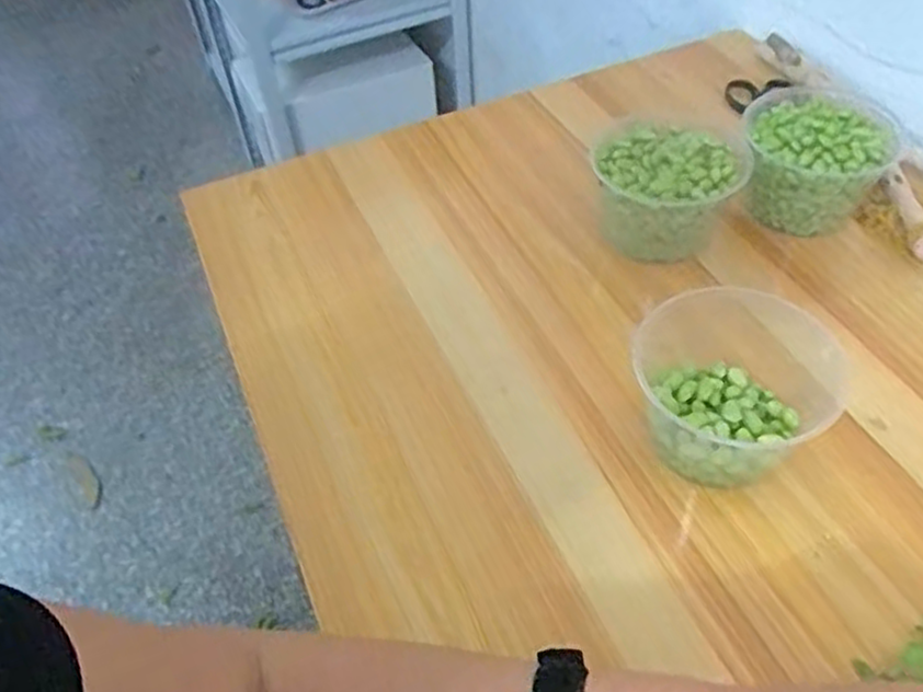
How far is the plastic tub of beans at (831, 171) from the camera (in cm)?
58.6
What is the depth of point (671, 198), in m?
0.531
